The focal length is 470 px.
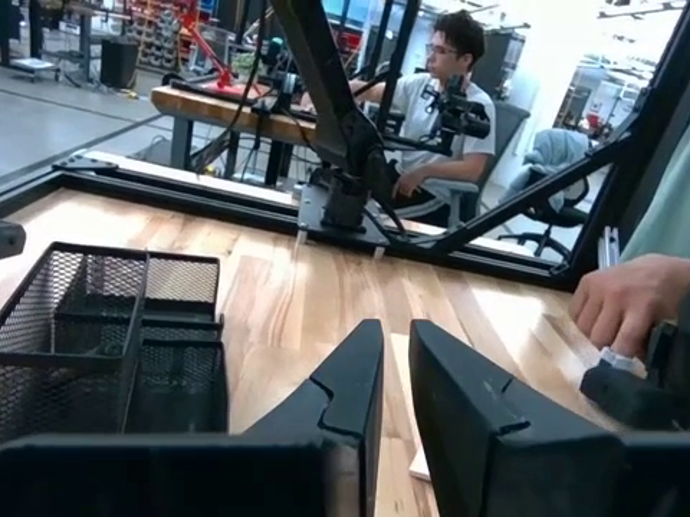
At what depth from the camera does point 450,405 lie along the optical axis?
0.074 m

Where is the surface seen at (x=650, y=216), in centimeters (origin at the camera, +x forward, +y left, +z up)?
(266.2, -179.5, 24.9)

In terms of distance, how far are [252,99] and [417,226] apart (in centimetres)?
110.7

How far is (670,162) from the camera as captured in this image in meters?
2.624

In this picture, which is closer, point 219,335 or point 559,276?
point 219,335

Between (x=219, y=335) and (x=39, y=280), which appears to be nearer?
(x=39, y=280)

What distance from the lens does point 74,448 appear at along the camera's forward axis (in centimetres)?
3.5

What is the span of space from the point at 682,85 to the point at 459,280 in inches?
14.53

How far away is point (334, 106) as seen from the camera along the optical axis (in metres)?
0.572

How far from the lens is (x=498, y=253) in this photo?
69.8 centimetres

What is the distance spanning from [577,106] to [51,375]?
4.647 meters

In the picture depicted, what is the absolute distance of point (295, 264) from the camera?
55.5 cm

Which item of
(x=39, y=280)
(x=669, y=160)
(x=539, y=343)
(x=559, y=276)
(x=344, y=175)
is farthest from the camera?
(x=669, y=160)

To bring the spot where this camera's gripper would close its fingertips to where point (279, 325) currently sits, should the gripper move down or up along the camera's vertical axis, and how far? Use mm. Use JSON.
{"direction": "down", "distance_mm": 42}

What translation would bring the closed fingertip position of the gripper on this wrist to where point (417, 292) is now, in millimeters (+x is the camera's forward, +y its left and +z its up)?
(457, -75, -21)

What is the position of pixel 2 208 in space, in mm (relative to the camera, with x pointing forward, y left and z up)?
(485, 352, 51)

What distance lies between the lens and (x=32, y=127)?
3467 mm

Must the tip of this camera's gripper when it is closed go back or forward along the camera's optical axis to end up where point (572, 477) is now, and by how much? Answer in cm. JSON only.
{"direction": "back", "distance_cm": 6.8}

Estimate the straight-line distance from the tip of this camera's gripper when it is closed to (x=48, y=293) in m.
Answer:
0.247

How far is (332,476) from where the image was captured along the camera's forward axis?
0.035 m

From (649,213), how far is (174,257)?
2997 mm

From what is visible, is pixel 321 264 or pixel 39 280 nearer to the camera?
pixel 39 280

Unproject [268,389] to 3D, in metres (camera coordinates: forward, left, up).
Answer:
(0.348, 0.057, -0.098)

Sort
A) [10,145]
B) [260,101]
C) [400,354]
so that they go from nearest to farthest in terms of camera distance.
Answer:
[400,354] → [260,101] → [10,145]

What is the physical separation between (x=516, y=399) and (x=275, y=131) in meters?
1.577

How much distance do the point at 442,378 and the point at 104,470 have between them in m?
0.055

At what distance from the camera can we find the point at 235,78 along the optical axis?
1905 millimetres
